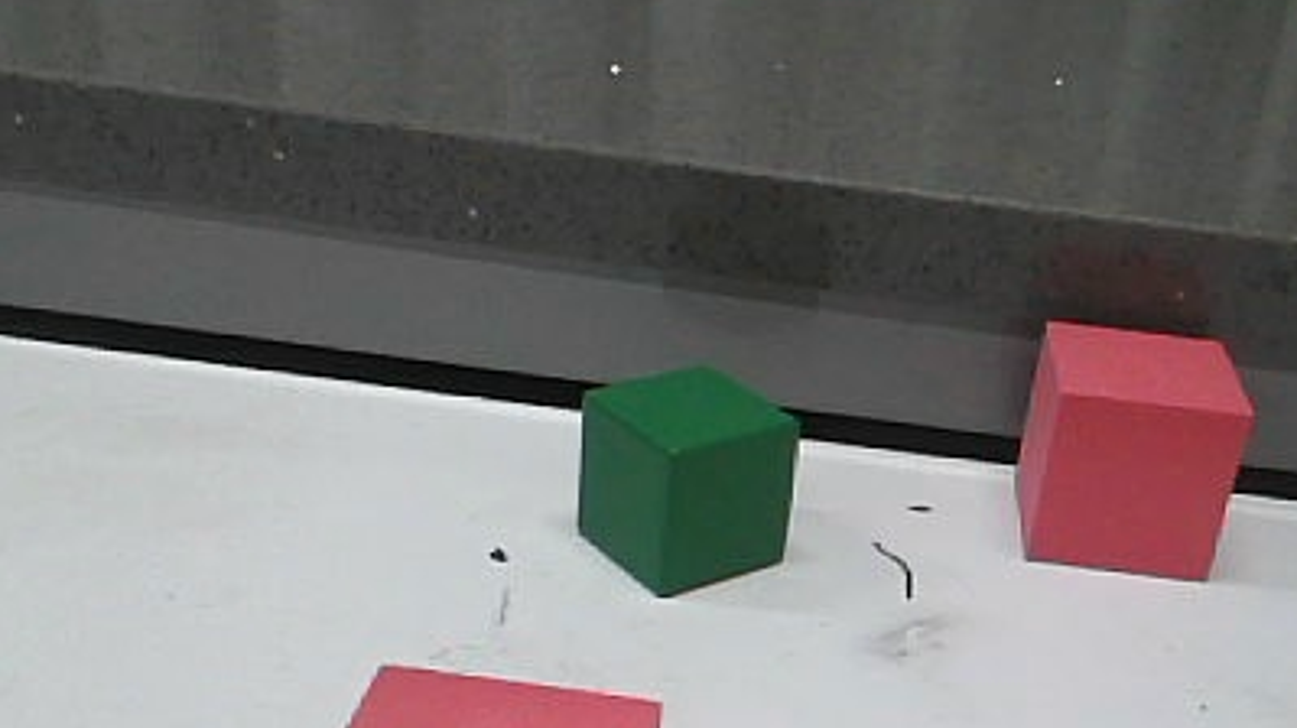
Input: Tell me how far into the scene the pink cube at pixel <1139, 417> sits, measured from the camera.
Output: Looks like 48.8 centimetres.
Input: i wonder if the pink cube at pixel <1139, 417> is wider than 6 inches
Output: no
